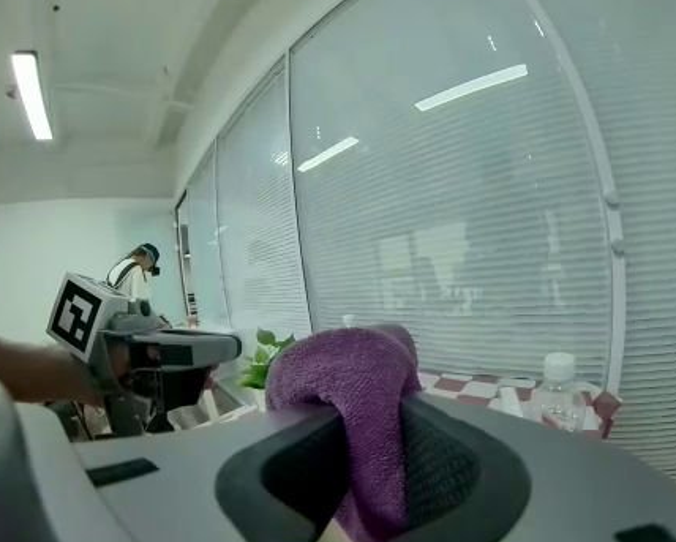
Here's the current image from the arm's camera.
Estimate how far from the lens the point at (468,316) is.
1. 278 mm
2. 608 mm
2
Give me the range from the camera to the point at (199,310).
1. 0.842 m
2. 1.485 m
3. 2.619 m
3
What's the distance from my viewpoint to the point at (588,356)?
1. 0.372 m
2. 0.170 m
1
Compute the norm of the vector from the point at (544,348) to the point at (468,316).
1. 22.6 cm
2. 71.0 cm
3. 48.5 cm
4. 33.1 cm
1
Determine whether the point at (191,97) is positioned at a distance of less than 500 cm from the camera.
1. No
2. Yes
2
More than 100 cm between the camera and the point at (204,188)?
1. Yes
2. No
1
